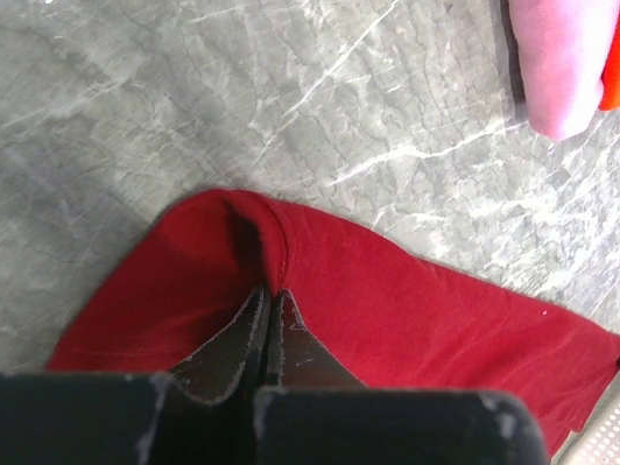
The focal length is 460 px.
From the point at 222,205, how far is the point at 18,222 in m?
0.057

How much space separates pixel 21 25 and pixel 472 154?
18.5 centimetres

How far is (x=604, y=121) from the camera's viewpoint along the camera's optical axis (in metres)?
0.286

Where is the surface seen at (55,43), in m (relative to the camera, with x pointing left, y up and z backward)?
(0.059, 0.044, -0.104)

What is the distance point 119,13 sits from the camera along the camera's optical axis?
109mm

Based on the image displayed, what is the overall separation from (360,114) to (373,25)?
0.098 ft

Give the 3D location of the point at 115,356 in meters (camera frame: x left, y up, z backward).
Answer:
(0.062, -0.039, -0.142)

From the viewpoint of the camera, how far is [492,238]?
10.37 inches

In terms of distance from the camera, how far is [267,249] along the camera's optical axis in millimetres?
157

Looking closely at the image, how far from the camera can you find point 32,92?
105mm

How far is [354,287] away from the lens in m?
0.200

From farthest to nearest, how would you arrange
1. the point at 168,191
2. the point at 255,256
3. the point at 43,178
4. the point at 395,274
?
the point at 395,274 > the point at 255,256 > the point at 168,191 > the point at 43,178

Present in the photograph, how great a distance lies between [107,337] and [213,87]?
0.271 ft

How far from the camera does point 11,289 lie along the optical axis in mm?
119

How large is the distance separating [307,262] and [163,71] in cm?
8.7

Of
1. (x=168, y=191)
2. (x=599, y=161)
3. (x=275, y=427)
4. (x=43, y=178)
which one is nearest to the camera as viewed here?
(x=275, y=427)

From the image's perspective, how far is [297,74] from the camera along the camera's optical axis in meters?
0.145

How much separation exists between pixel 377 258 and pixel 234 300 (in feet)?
0.232

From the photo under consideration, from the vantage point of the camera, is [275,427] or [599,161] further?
[599,161]

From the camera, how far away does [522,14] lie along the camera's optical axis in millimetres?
179

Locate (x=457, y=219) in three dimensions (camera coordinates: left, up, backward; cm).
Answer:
(-7.5, 0.6, -23.4)

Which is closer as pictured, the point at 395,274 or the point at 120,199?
the point at 120,199

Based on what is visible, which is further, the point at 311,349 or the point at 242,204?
the point at 242,204
